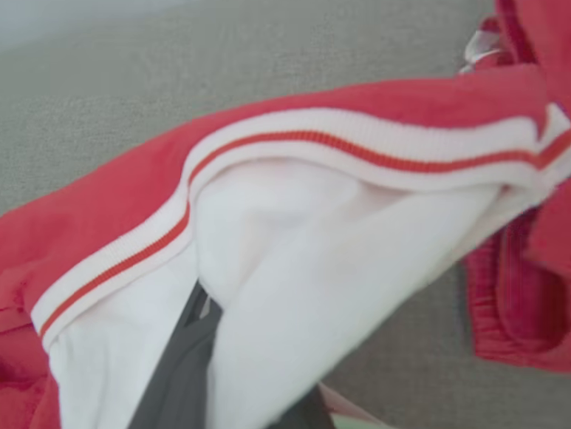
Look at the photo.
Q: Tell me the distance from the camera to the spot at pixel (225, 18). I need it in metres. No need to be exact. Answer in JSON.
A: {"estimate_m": 0.25}
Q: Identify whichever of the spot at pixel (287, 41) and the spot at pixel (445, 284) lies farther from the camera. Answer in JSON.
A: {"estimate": "spot at pixel (287, 41)"}
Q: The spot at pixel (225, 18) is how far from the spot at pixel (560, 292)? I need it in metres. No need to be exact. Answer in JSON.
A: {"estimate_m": 0.24}
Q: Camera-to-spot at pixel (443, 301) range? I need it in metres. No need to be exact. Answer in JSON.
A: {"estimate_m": 0.16}
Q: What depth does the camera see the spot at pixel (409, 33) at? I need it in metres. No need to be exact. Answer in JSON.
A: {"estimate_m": 0.20}
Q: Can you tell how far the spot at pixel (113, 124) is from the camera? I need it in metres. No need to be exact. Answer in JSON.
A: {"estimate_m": 0.24}
